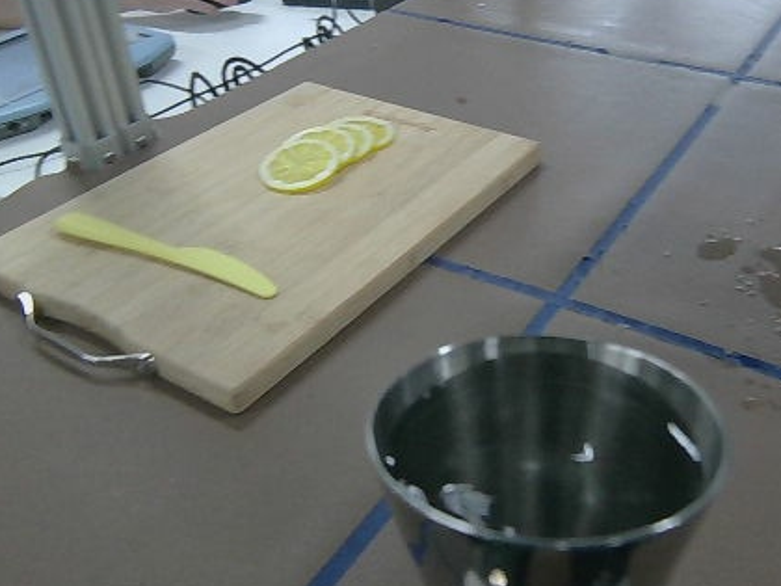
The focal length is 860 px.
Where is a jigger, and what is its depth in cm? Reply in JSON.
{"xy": [551, 464], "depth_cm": 13.3}
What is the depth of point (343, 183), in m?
0.611
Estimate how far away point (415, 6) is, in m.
0.990
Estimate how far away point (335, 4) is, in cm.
129.4
